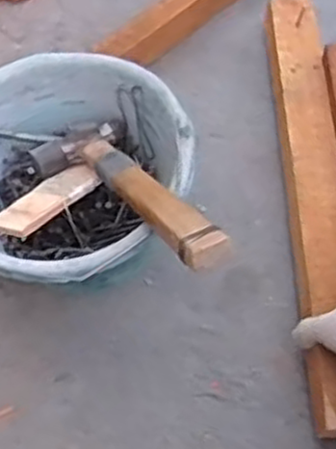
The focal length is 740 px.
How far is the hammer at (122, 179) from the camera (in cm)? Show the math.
Edges: (50, 141), (228, 251)
Actual size across the line of sight ≈ 20.7 cm
Size in pixels = √((228 - 50)² + (251 - 141)²) = 209 px
Depth = focal length × actual size / size in pixels = 740 × 20.7 / 209 = 73.3 cm
